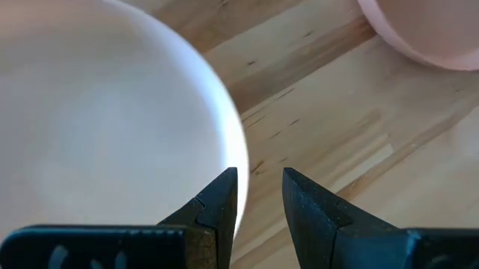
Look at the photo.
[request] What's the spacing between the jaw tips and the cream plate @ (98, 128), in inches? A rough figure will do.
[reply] 4
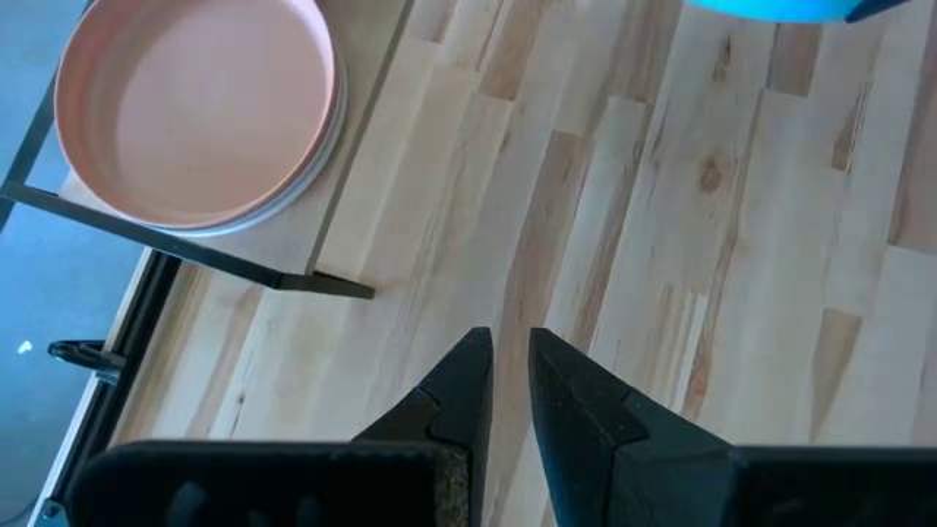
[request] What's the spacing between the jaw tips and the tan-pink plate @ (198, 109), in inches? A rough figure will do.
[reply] 13
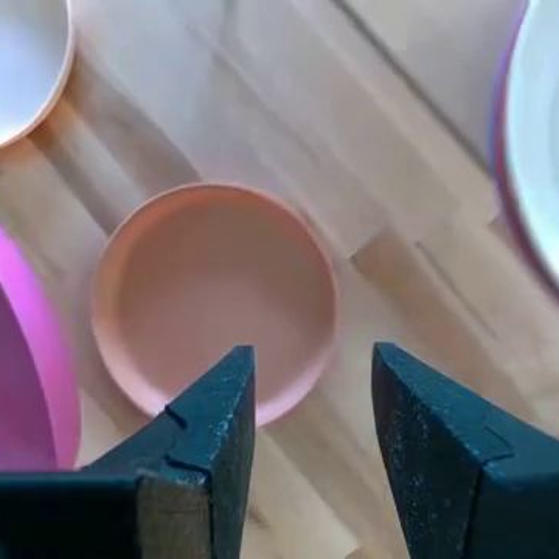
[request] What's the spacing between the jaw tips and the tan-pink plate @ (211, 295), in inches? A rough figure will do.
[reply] 11
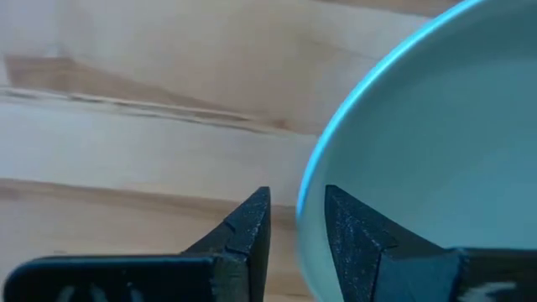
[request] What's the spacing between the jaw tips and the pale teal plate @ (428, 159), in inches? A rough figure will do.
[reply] 2
